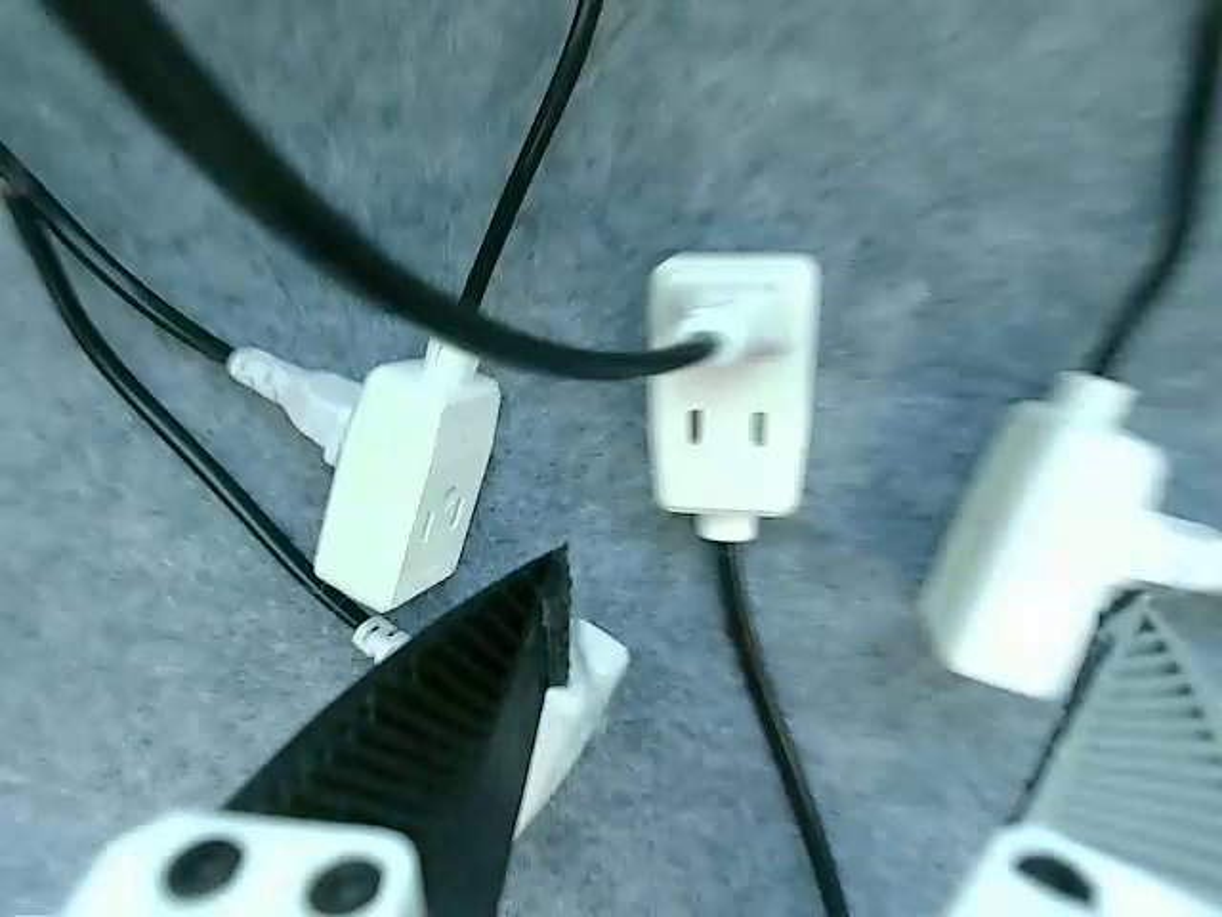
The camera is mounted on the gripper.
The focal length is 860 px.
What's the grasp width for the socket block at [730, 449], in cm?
approximately 3.0 cm
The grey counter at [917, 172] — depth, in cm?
approximately 15.9 cm
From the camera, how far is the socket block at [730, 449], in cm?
approximately 16.0 cm
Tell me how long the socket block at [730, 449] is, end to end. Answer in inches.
approximately 2.2 in
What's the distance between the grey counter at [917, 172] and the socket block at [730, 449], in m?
approximately 0.061 m
